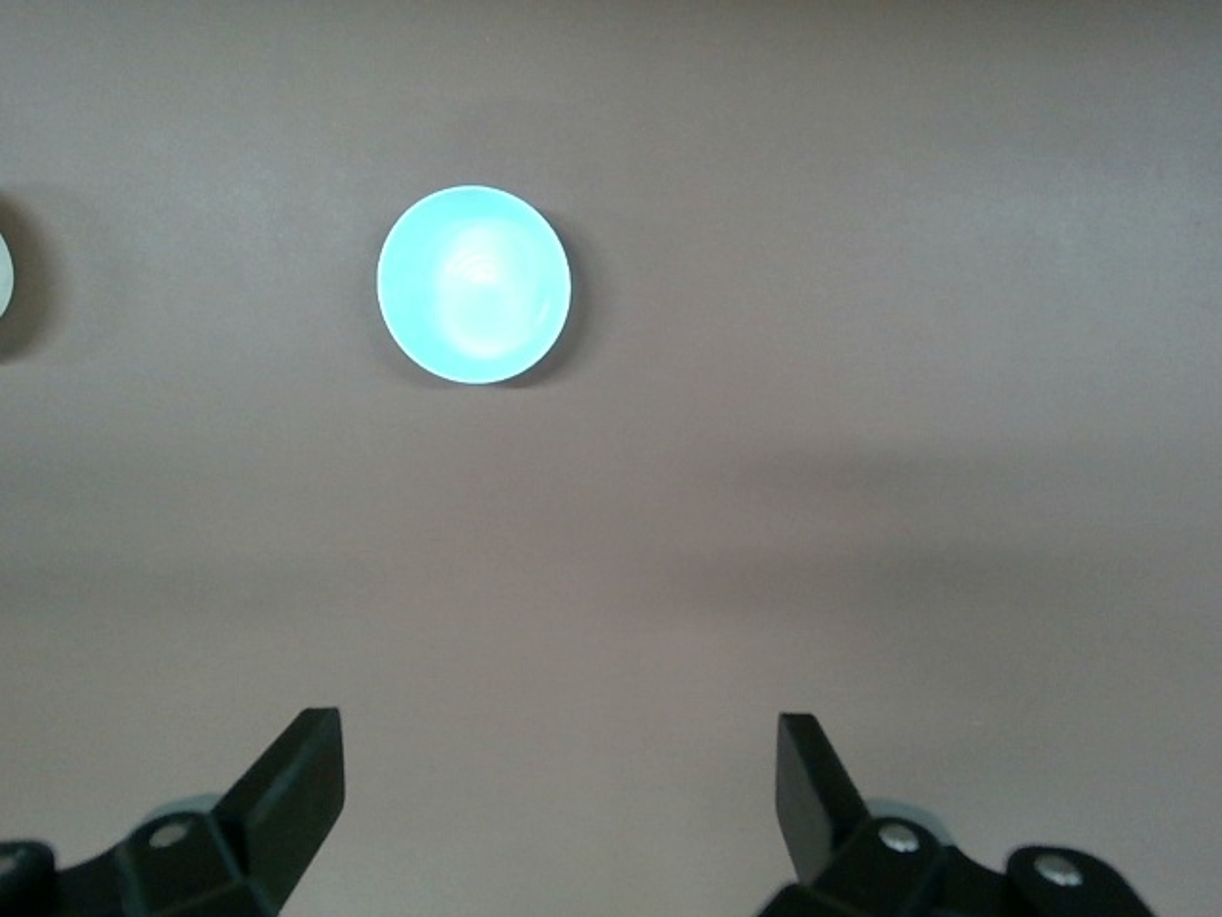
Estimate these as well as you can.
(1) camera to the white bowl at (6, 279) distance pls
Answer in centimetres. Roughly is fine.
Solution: Looks like 49 centimetres.
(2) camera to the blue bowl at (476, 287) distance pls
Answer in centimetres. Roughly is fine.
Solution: Looks like 49 centimetres.
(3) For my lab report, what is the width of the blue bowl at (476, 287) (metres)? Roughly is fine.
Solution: Maybe 0.12 metres.
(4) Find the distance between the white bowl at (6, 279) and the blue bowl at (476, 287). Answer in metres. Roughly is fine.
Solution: They're about 0.31 metres apart.
